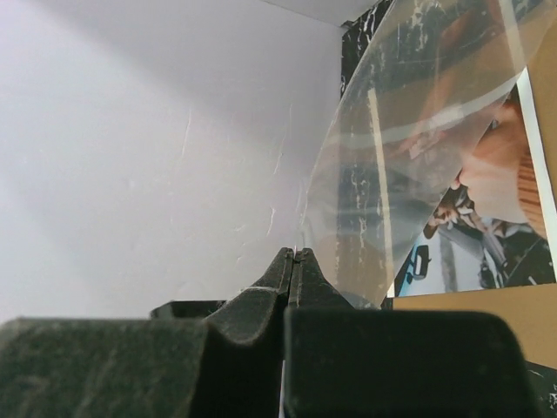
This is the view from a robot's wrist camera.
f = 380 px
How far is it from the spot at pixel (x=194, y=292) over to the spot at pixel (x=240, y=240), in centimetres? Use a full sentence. The real-world distance between the spot at pixel (x=194, y=292) and the spot at pixel (x=240, y=240) is approximately 13 centimetres.
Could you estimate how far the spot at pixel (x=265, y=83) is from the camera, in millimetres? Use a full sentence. Seen from the camera, the spot at pixel (x=265, y=83) lies at a depth of 806 millimetres.
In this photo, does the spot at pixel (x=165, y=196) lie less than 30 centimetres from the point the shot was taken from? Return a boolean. false
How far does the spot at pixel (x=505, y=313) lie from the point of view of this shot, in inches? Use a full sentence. From the lens, the spot at pixel (x=505, y=313) is about 17 inches away.
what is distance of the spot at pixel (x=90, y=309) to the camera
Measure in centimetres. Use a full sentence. In this image, the depth of the spot at pixel (x=90, y=309) is roughly 65 centimetres.
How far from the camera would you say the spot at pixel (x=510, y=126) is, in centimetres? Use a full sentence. From the viewpoint of this photo, the spot at pixel (x=510, y=126) is 44 centimetres away.
